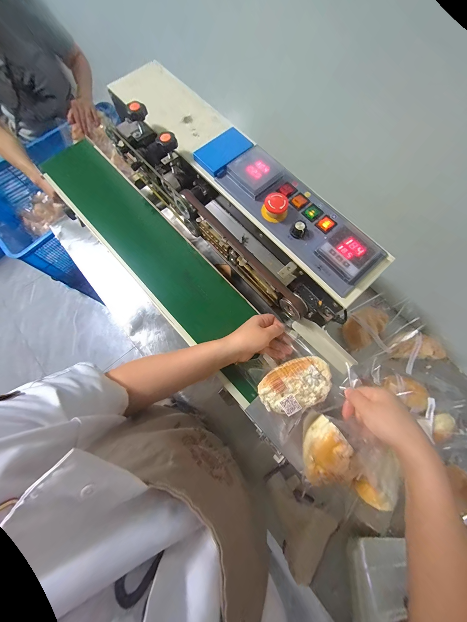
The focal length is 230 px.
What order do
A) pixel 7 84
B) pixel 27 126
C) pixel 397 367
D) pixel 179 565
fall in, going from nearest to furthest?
1. pixel 179 565
2. pixel 397 367
3. pixel 7 84
4. pixel 27 126

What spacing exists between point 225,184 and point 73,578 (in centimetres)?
50.0

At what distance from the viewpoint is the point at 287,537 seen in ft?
1.571

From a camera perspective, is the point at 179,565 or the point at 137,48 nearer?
the point at 179,565

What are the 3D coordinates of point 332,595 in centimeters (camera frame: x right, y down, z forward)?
(19.3, 55.6, 44.5)

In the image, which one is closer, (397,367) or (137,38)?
(397,367)

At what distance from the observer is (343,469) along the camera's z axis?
303 mm

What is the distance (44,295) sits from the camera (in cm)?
137.0

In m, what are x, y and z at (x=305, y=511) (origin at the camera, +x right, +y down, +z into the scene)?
(0.153, 0.429, 0.487)

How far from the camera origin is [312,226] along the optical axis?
39.1 cm

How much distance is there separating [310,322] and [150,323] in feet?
1.372

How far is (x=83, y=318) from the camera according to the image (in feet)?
4.414

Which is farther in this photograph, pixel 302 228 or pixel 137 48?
pixel 137 48

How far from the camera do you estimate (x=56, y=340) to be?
1338mm

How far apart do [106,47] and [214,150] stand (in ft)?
3.265

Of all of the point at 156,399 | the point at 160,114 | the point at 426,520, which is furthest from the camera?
the point at 160,114

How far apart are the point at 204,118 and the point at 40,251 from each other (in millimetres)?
646

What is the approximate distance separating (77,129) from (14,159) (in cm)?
26.2

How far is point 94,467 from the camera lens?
0.553 ft

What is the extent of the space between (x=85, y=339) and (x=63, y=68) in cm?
121.6

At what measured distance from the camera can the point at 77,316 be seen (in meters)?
1.338

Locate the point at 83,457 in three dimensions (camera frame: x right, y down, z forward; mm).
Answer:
(-108, 105, 163)

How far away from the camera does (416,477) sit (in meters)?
0.256
